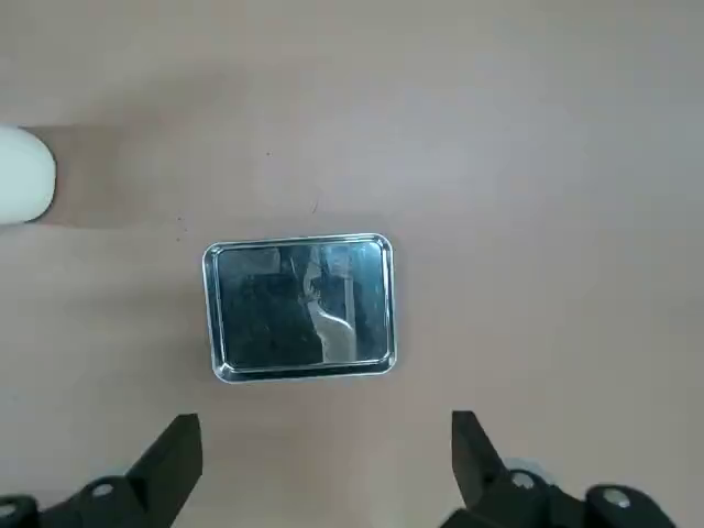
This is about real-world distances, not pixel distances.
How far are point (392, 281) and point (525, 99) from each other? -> About 12.4 in, straight-line.
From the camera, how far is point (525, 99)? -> Around 23.3 in.
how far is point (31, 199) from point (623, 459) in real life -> Just about 36.6 in.
